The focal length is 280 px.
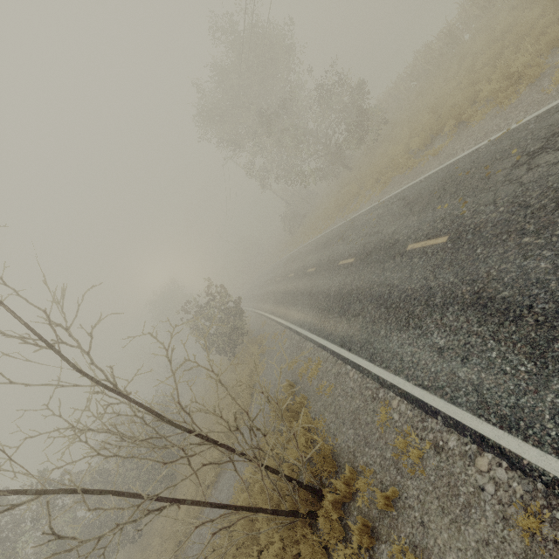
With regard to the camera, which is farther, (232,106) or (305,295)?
(232,106)

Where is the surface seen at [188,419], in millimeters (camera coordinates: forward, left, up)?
(26047, 8506, -13064)

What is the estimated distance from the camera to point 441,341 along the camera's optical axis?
5.32 m

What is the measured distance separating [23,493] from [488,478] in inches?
247

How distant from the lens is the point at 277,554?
6.03 m

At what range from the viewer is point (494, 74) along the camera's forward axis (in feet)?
31.0

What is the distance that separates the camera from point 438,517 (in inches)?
154

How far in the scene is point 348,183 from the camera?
2164cm

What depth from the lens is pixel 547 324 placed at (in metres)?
3.84

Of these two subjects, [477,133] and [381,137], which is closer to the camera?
[477,133]

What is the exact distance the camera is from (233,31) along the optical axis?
19.2 m

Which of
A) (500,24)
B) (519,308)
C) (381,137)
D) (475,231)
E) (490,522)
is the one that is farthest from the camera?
(381,137)

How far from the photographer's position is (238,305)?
21484mm

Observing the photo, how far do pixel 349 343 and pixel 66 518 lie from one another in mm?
17992

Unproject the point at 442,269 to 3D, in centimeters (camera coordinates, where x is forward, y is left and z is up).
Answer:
(639, -372, 23)

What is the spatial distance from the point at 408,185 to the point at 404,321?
23.7ft

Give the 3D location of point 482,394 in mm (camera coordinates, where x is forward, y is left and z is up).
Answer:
(4137, -3006, -1700)

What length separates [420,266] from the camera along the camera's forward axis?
7.20 m

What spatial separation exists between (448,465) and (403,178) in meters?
11.8

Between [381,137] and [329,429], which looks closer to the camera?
[329,429]

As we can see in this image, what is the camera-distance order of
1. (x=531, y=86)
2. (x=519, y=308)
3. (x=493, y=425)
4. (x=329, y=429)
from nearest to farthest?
(x=493, y=425)
(x=519, y=308)
(x=329, y=429)
(x=531, y=86)
